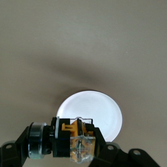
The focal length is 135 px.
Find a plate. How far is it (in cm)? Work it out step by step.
Location: (100, 109)
Edge pixels: (66, 98), (121, 125)
Apparent span = sqrt((121 - 66)**2 + (125 - 98)**2) = 61 px
Physical span ~ 17.3 cm
Distance from the camera = focal length * physical span / apparent span = 135 * 17.3 / 61 = 38.3 cm
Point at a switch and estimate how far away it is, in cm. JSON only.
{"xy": [74, 141], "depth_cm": 12.2}
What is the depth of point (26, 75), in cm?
38.1
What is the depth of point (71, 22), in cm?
33.9
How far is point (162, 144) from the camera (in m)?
0.406
